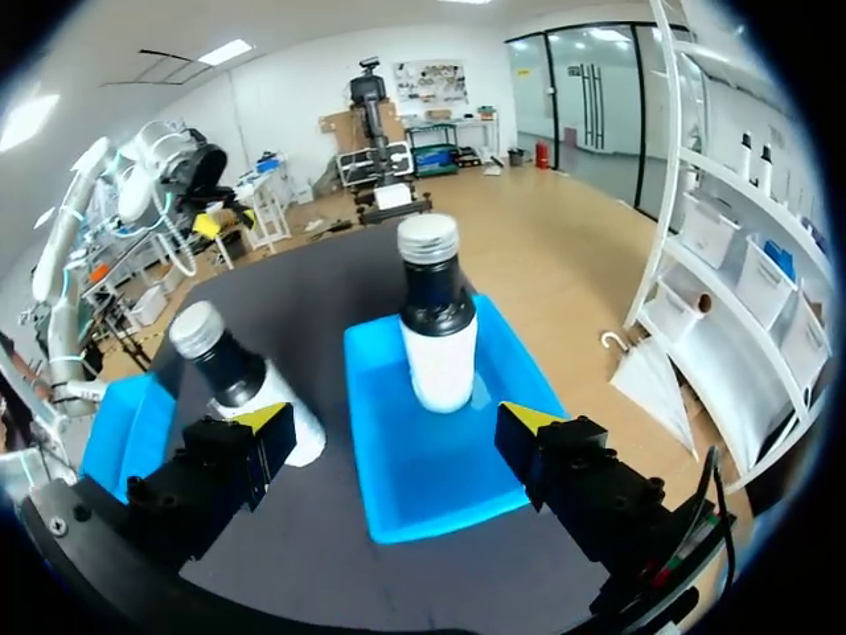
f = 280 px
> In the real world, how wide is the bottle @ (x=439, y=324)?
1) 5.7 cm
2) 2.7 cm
1) 5.7 cm
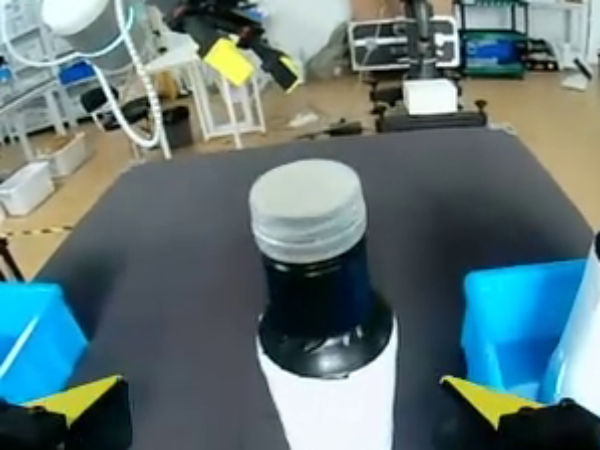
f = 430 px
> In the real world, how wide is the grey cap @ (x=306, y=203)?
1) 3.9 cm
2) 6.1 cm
1) 3.9 cm
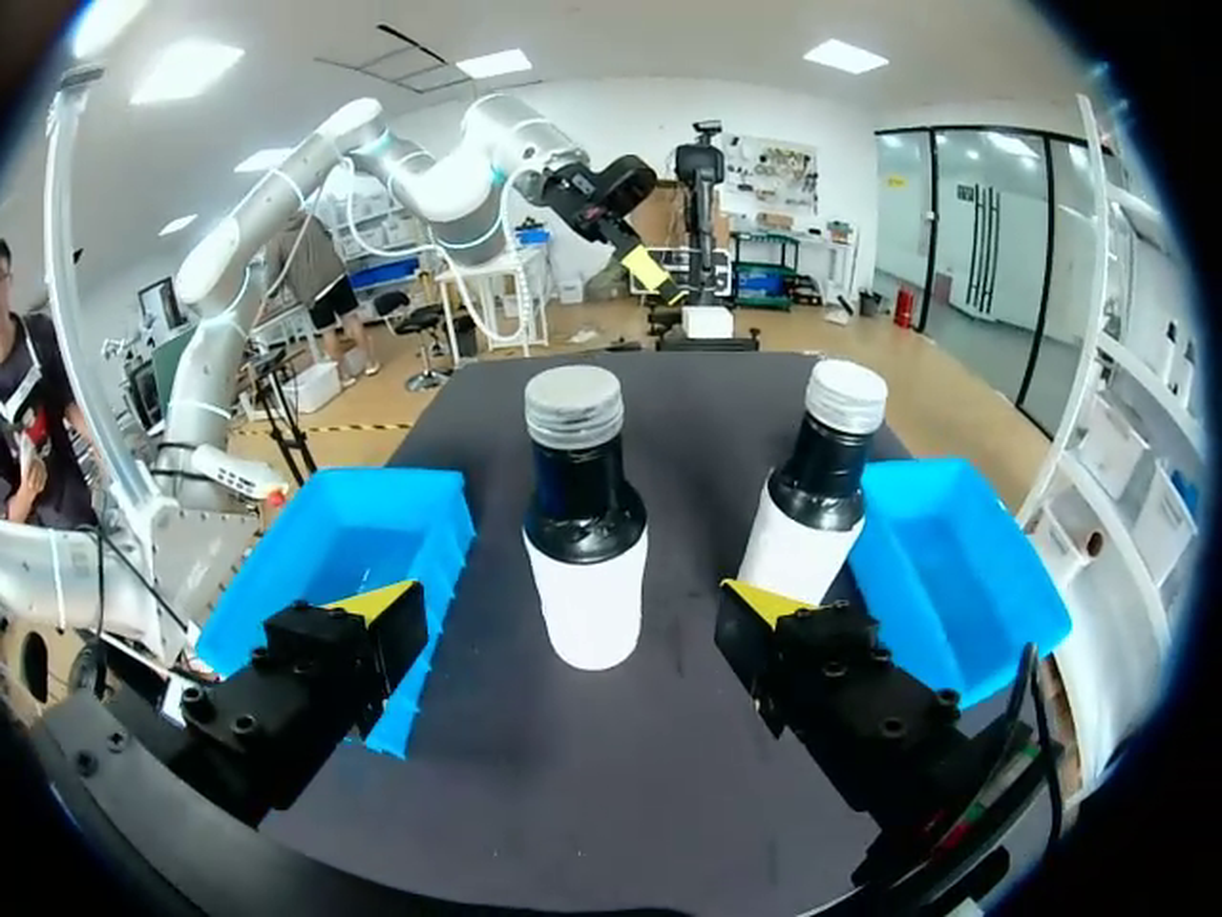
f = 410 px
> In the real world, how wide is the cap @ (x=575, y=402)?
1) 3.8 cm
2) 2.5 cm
1) 3.8 cm
